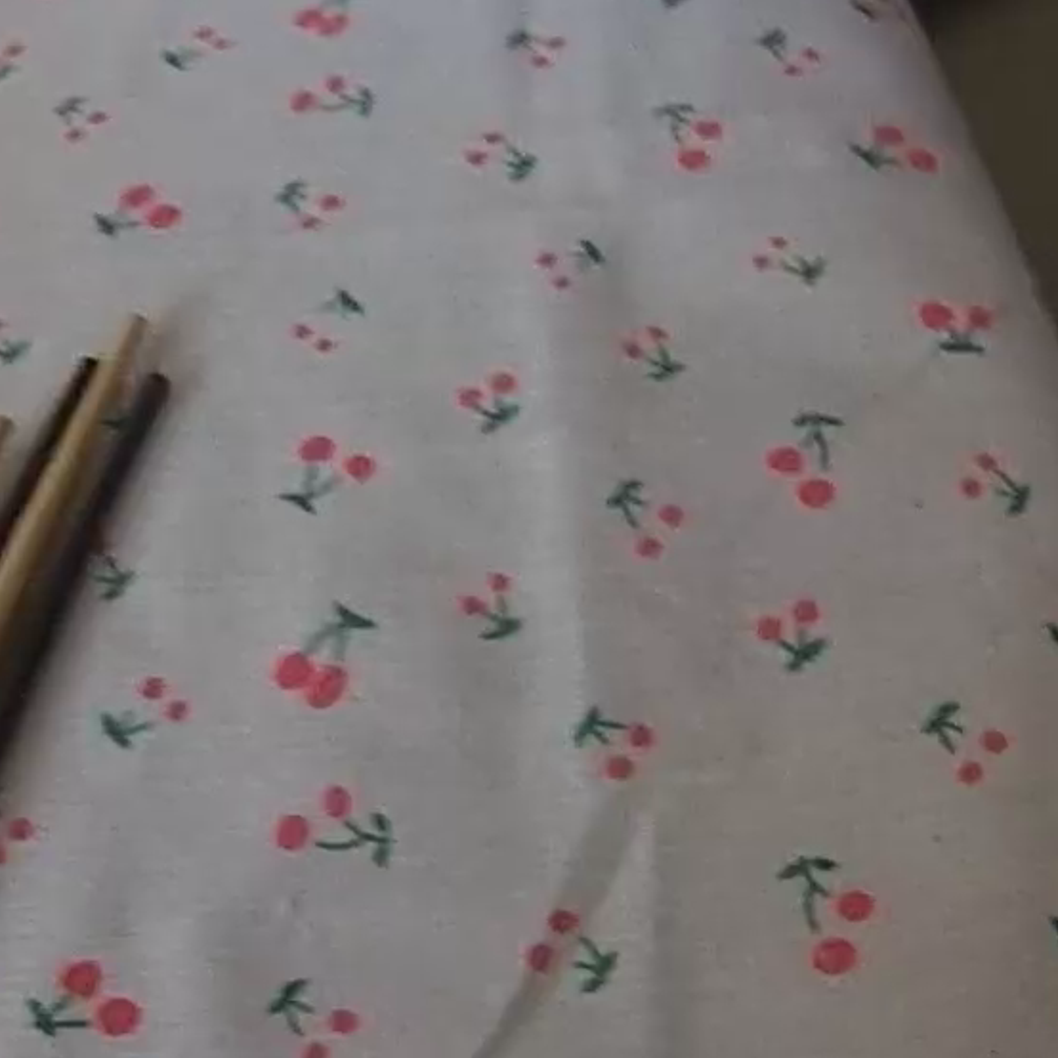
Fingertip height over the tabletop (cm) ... 7
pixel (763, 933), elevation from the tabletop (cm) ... 0
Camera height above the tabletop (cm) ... 20
